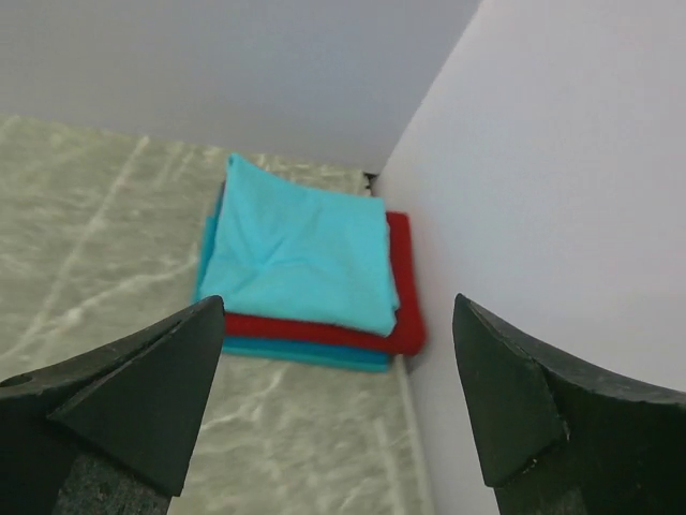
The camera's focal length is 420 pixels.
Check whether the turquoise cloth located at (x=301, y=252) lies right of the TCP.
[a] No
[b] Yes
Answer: [a]
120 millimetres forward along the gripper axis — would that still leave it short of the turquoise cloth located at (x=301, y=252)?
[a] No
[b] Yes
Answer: [b]
